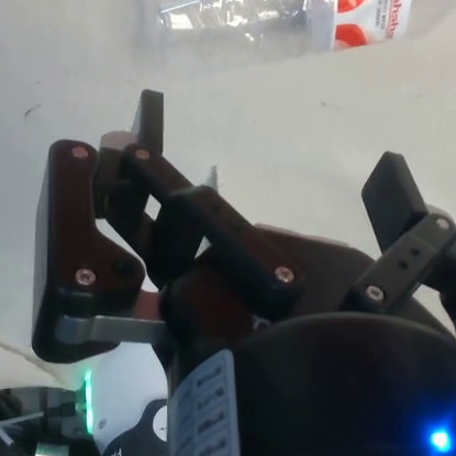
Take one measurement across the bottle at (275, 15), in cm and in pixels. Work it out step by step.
Real span: about 21.9 cm
Edge pixels: (140, 15), (444, 15)
Span in pixels = 444 - 140 = 304 px
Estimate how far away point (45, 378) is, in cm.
67.4
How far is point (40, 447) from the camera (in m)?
0.76
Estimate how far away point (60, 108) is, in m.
0.50
